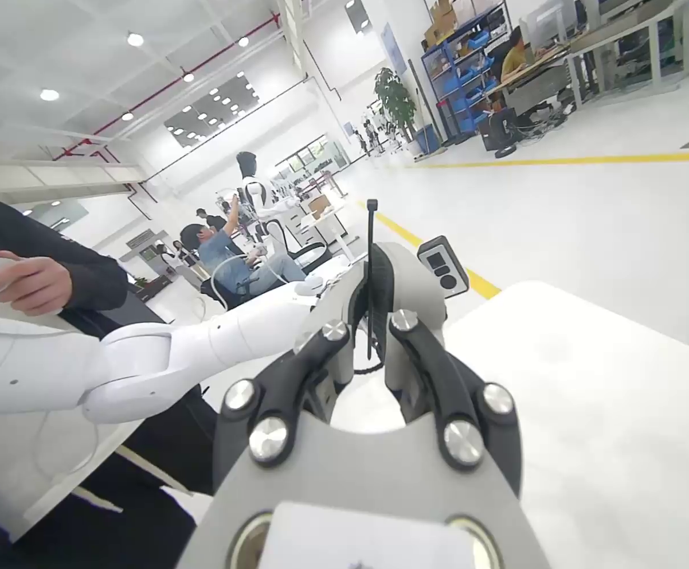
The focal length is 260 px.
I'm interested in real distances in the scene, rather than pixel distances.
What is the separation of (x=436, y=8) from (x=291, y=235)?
4.059 meters

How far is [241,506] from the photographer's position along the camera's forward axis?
56mm

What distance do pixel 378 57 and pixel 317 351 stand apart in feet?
25.297

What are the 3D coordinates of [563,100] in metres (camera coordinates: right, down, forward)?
(2.884, -2.421, 2.858)

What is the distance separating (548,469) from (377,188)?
5.359 meters

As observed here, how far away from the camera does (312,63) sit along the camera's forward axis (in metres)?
5.759

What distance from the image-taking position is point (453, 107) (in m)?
4.123

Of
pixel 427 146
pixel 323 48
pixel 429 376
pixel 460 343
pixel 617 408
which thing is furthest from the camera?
pixel 323 48

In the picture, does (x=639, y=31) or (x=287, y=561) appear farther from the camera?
(x=639, y=31)

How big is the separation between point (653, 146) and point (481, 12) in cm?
352.7

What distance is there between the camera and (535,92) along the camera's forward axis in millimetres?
2779

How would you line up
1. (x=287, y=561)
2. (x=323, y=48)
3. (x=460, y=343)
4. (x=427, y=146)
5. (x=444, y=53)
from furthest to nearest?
1. (x=323, y=48)
2. (x=427, y=146)
3. (x=444, y=53)
4. (x=460, y=343)
5. (x=287, y=561)

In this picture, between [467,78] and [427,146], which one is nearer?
[467,78]

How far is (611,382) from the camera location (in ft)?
1.095

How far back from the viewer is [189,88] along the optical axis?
5768mm

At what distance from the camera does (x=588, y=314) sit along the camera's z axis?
1.360 ft

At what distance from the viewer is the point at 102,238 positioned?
19.571 ft

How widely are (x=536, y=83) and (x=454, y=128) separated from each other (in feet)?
5.560

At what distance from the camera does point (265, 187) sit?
263.5 centimetres

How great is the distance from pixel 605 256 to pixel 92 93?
759.9cm

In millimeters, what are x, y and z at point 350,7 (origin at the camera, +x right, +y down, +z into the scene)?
(136, -6196, 5122)

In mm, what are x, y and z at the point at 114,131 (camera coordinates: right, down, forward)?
(-4976, -3370, 5774)

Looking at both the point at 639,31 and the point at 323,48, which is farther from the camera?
the point at 323,48
